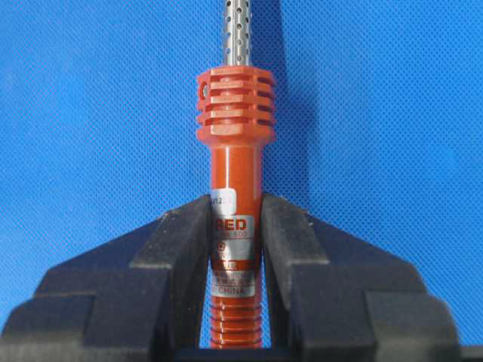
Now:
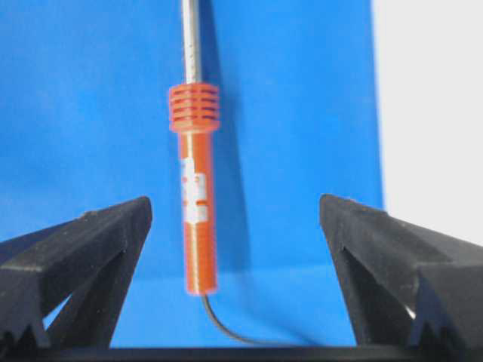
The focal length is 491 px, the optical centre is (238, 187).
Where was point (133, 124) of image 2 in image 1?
[139, 129]
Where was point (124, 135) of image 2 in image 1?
[123, 145]
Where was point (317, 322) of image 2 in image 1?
out of view
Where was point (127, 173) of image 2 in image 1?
[124, 204]
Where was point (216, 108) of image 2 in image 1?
[274, 114]
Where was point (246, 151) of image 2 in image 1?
[314, 186]
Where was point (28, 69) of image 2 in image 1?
out of view
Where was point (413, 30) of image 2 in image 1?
out of view
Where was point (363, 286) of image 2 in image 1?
on the gripper
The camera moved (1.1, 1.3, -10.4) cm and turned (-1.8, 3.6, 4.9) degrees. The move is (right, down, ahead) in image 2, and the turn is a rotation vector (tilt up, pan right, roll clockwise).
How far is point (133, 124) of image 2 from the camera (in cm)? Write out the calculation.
Same point in image 1: (139, 129)
Lens distortion: small
Without the rotation = (139, 129) rotated by (1.8, -3.6, -4.9) degrees = (101, 122)
Shift in x = 101 - 133 = -32 px
Pixels from centre = 101 - 238 = -137 px
Depth = (focal length · move right - pixels from centre · move ahead) / shift = (491 · 1.1 - (-137) · (-10.4)) / (-32) = (540.1 - 1424.8) / (-32) = -884.7 / (-32) = 27.6 cm
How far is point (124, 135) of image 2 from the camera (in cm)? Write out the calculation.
Same point in image 1: (123, 145)
Lens distortion: small
Without the rotation = (123, 145) rotated by (1.8, -3.6, -4.9) degrees = (86, 140)
Shift in x = 86 - 124 = -38 px
Pixels from centre = 86 - 238 = -152 px
Depth = (focal length · move right - pixels from centre · move ahead) / shift = (491 · 1.1 - (-152) · (-10.4)) / (-38) = (540.1 - 1580.8) / (-38) = -1040.7 / (-38) = 27.4 cm
